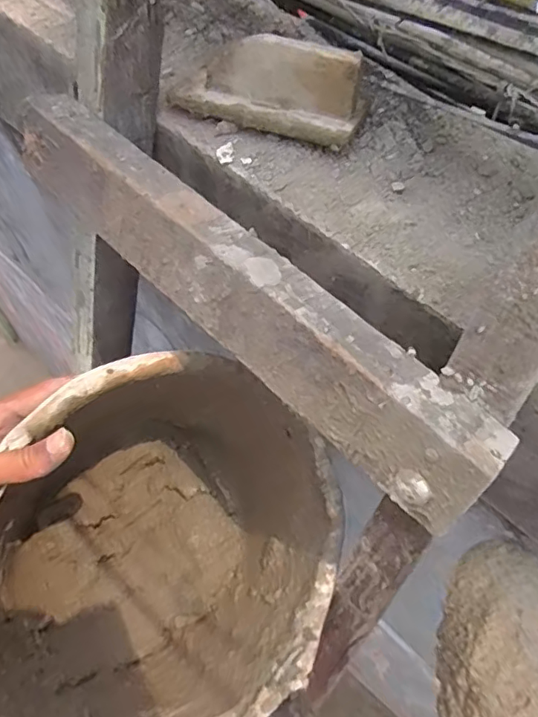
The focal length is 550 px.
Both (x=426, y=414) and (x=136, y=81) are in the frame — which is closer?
(x=426, y=414)

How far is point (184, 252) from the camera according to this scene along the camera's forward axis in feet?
1.10

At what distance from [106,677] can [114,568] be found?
0.10 metres

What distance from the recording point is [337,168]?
1.352 ft

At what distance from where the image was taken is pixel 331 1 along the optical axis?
0.39 meters

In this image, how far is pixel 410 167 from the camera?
0.43m

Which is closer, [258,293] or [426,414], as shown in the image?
[426,414]

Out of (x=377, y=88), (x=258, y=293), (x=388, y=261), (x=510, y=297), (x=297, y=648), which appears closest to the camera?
(x=510, y=297)

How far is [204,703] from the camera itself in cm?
42.5

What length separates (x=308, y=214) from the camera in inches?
15.41

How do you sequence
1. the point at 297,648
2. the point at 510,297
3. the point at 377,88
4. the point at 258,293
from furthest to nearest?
1. the point at 377,88
2. the point at 297,648
3. the point at 258,293
4. the point at 510,297

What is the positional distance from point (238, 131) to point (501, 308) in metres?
0.27

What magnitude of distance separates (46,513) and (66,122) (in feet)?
1.12

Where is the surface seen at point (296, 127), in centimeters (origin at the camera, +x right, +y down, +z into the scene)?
(2.0, -17.5, 40.0)

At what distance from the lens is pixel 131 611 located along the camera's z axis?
511mm

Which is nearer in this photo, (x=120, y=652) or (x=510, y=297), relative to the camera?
(x=510, y=297)

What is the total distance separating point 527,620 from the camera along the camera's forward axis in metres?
0.26

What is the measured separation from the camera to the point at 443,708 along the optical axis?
0.26 m

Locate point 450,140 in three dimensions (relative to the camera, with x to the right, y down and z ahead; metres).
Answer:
(0.157, -0.191, 0.462)

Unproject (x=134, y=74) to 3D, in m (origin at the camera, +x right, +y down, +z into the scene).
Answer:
(-0.100, -0.213, 0.394)

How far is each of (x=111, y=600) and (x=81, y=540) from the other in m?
0.06

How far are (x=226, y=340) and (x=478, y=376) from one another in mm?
147

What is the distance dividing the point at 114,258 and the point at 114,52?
178 millimetres
